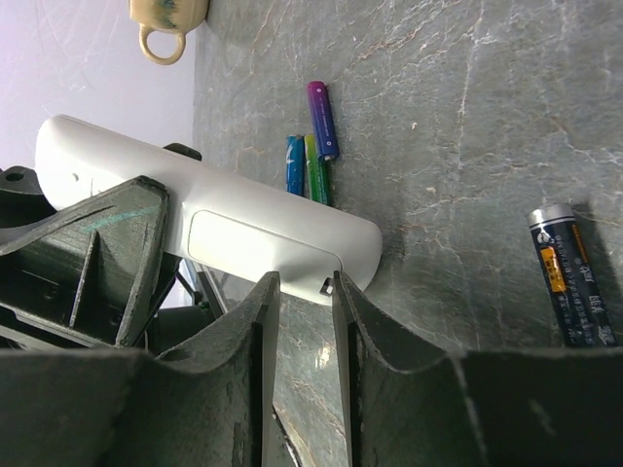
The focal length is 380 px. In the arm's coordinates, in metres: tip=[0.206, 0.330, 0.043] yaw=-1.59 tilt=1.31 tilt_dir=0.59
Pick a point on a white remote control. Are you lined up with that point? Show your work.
White remote control: pixel (243, 228)
Spot straight below the gripper: (304, 280)
Error right in the picture ~ -0.002 m
Error up in the picture ~ 0.021 m
Picture right, in the arm's axes = (cos(yaw), sin(yaw)) = (cos(-1.59), sin(-1.59)) = (-0.019, -1.000)
Picture up, in the arm's axes = (-sin(yaw), cos(yaw)) = (1.000, -0.019)
Move = error right * picture right + error up * picture up = -0.002 * (-0.019, -1.000) + 0.021 * (1.000, -0.019) = (0.021, 0.002) m
Goal = tip + move = (0.206, 0.330) + (0.021, 0.002) = (0.227, 0.332) m
Length of the move = sqrt(0.021**2 + 0.002**2) = 0.021 m
Lined up (within 0.02 m)? 0.021 >= 0.02, so no
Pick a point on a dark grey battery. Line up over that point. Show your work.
Dark grey battery: pixel (578, 304)
Spot straight below the gripper: (304, 280)
Error right in the picture ~ 0.086 m
Error up in the picture ~ 0.001 m
Picture right, in the arm's axes = (cos(yaw), sin(yaw)) = (cos(-1.59), sin(-1.59)) = (-0.019, -1.000)
Picture up, in the arm's axes = (-sin(yaw), cos(yaw)) = (1.000, -0.019)
Move = error right * picture right + error up * picture up = 0.086 * (-0.019, -1.000) + 0.001 * (1.000, -0.019) = (-0.001, -0.086) m
Goal = tip + move = (0.206, 0.330) + (-0.001, -0.086) = (0.205, 0.244) m
Length of the move = sqrt((-0.001)**2 + (-0.086)**2) = 0.086 m
Lined up before the move (within 0.02 m)? 0.086 >= 0.02, so no
